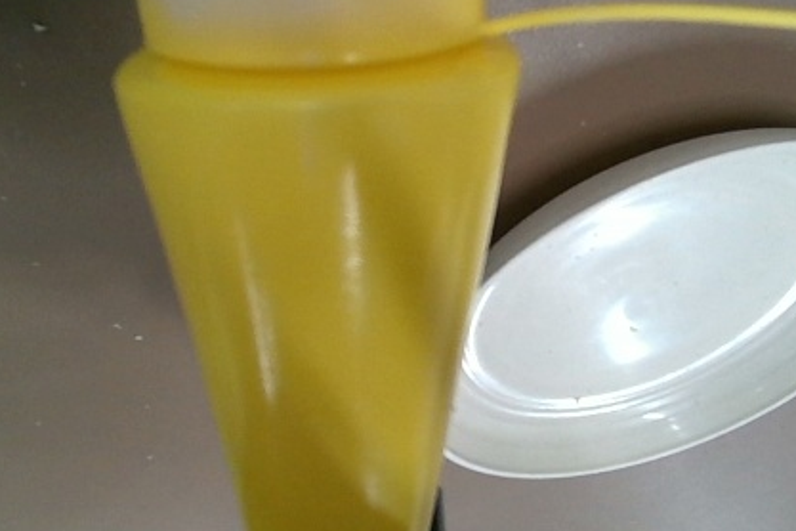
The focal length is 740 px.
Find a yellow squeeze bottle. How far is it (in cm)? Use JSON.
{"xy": [315, 94], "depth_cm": 6.5}
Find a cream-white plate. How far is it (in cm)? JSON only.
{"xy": [690, 287], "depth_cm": 29.1}
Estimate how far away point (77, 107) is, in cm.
18.1
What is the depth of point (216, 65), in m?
0.07
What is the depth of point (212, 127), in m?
0.07
